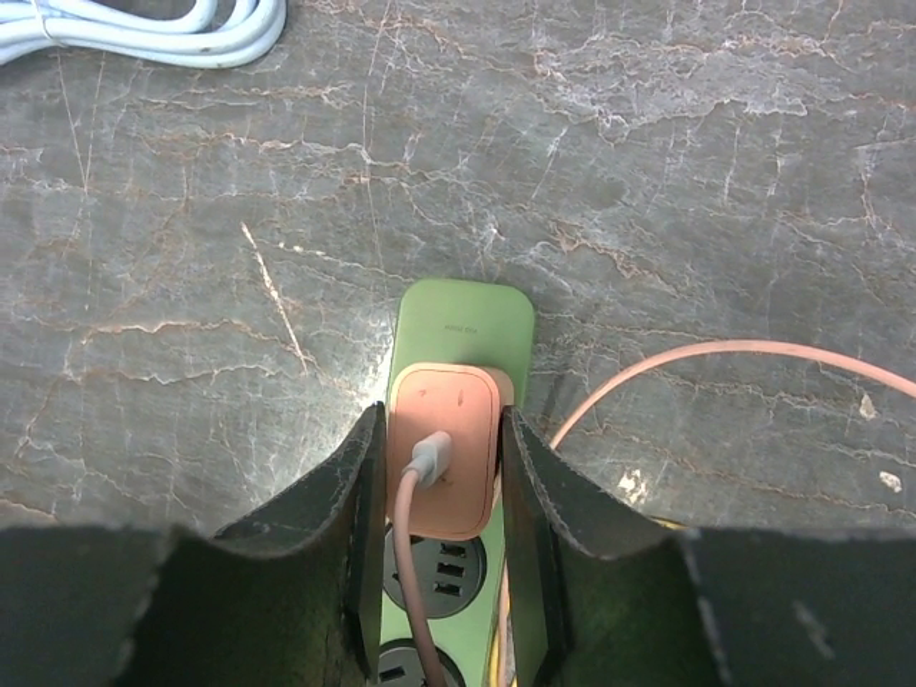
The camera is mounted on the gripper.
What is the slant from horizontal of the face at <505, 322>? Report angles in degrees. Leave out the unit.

3

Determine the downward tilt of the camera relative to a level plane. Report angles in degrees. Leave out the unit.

81

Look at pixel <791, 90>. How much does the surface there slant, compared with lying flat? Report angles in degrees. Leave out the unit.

0

